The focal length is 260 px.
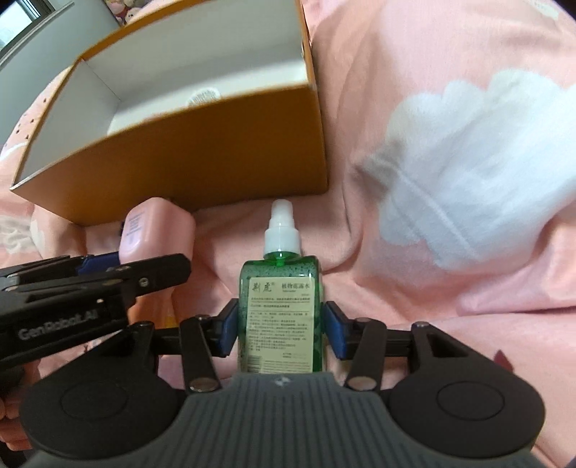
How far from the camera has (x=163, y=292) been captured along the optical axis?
154 millimetres

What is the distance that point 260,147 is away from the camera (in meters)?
0.154

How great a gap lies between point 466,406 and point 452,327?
0.320 feet

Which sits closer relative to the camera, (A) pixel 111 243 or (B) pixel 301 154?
(B) pixel 301 154

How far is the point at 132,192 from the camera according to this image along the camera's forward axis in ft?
0.643

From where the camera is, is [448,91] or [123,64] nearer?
[448,91]

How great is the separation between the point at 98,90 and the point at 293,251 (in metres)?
0.377

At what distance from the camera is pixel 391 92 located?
0.127 metres

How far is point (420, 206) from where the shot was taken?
0.407 feet

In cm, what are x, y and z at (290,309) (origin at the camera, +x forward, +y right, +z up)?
(12.2, 0.3, -3.1)

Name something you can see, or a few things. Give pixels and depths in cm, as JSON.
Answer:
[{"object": "green bottle", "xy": [281, 310], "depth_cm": 12.3}, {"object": "quilt", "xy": [432, 252], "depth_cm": 12.6}]

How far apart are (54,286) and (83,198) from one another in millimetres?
164

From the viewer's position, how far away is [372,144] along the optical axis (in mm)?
140

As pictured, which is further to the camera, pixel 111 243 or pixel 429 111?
pixel 111 243

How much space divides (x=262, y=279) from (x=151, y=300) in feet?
0.240

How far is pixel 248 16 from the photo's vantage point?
224 mm

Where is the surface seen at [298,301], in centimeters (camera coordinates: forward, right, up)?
(12.3, 0.7, -2.7)

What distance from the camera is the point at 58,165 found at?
143mm
